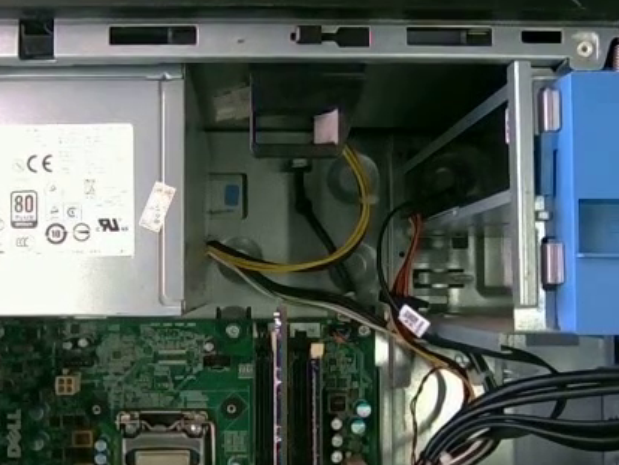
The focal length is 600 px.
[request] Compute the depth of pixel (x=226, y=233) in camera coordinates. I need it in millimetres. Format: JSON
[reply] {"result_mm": 339}
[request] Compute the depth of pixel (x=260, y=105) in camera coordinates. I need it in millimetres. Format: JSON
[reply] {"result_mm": 196}
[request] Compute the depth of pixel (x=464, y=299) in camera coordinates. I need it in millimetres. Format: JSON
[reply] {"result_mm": 347}
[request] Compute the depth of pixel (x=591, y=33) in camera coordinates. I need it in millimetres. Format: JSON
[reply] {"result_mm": 199}
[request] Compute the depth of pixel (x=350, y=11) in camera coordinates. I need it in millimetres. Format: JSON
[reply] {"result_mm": 189}
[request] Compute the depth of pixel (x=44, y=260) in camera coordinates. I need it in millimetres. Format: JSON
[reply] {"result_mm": 181}
